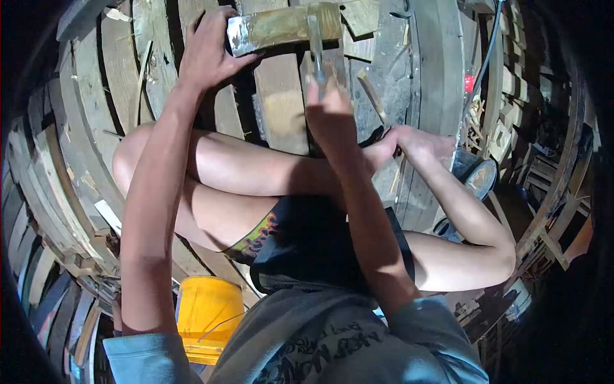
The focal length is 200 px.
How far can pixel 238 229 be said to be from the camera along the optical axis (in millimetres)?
302

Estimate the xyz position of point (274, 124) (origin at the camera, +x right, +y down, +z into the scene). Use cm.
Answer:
(-5.2, -12.7, 32.8)

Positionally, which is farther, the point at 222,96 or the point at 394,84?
the point at 394,84

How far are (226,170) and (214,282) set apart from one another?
410 millimetres

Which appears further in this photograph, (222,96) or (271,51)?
(222,96)

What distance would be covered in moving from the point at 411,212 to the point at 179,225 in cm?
76.7

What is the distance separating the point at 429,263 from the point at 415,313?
185 mm

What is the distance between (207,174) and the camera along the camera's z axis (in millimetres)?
258

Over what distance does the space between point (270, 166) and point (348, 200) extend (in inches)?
5.15

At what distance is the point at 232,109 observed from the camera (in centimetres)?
28.8

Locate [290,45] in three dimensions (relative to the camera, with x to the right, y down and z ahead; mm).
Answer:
(-22, -237, 243)

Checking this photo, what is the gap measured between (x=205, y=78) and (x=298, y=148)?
0.710 ft

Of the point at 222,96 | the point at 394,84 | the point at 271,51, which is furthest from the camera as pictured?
the point at 394,84

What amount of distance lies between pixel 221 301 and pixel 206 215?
0.344 m

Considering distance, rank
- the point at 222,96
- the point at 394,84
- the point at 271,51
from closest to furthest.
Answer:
the point at 271,51
the point at 222,96
the point at 394,84

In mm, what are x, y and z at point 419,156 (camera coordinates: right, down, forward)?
(264, -93, 392)

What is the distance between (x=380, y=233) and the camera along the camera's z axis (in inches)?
11.10

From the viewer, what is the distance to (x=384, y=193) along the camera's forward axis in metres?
0.660

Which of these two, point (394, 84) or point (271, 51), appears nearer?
point (271, 51)

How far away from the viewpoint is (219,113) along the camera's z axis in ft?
0.938

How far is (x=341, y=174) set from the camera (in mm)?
276

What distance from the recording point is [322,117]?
0.841 feet

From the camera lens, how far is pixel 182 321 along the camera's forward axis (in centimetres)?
38.9
